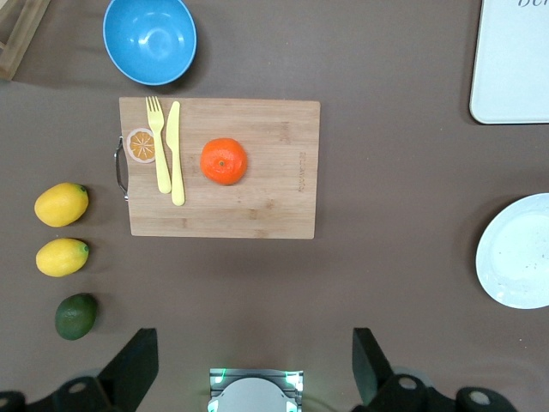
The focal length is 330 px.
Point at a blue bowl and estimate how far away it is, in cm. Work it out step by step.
Location: (149, 36)
Edges: (105, 42), (196, 42)
Size in pixels = 196 − 105 = 91 px
Physical size ≈ 13.3 cm
Depth = focal length × physical size ÷ size in pixels = 330 × 13.3 ÷ 91 = 48.2 cm
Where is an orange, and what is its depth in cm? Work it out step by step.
Location: (224, 159)
Edges: (218, 183), (229, 138)
Size in pixels = √((229 − 218)² + (183 − 138)²) = 46 px
Physical size ≈ 7.3 cm
Depth = focal length × physical size ÷ size in pixels = 330 × 7.3 ÷ 46 = 52.4 cm
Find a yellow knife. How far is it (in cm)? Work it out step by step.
Location: (172, 129)
Edges: (172, 106), (177, 205)
Size in pixels = √((177 − 172)² + (205 − 106)²) = 99 px
Physical size ≈ 16.6 cm
Depth = focal length × physical size ÷ size in pixels = 330 × 16.6 ÷ 99 = 55.3 cm
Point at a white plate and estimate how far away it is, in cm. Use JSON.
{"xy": [513, 245], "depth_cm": 61.8}
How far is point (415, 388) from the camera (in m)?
0.101
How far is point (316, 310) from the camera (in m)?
0.649
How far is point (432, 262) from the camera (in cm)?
62.8
